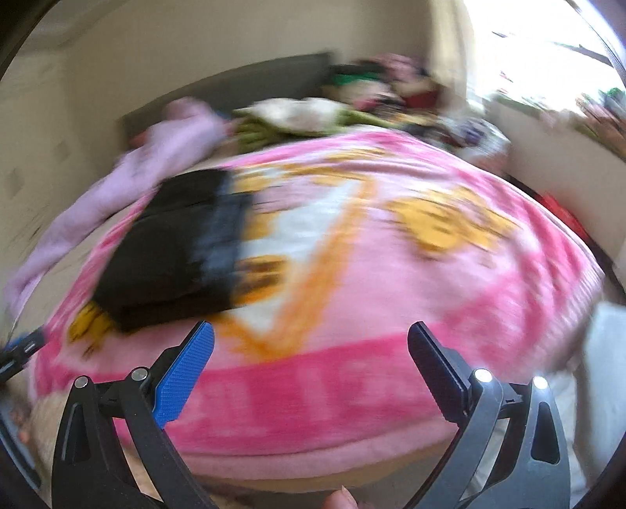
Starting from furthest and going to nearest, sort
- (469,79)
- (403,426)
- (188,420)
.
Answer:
(469,79) > (188,420) > (403,426)

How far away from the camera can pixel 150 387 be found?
0.060 m

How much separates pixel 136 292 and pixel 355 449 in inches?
10.06

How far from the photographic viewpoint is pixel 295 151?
0.737m

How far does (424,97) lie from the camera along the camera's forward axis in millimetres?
1369

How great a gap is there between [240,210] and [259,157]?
1.631 ft

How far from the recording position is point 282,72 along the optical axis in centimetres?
161.4

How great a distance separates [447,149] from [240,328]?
63.05 inches

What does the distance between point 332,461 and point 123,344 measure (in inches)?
11.08

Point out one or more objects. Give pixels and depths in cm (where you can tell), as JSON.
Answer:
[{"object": "folded black leather garment", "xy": [171, 251], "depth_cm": 21.8}, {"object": "pink cartoon blanket", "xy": [384, 274], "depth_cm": 25.1}, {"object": "lilac duvet", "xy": [129, 175], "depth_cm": 79.7}, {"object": "bright window", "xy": [547, 51]}]

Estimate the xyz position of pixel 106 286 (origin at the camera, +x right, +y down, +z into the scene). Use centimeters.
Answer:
(-24.5, 3.5, 20.8)

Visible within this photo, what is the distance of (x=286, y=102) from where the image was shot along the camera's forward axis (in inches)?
41.59

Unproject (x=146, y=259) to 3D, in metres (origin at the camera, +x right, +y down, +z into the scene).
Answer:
(-0.185, 0.002, 0.224)

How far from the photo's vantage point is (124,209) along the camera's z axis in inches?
31.44

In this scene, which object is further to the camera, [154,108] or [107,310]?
[154,108]

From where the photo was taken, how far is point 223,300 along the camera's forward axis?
236 mm

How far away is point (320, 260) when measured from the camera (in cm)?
28.7

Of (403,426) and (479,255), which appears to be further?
(479,255)
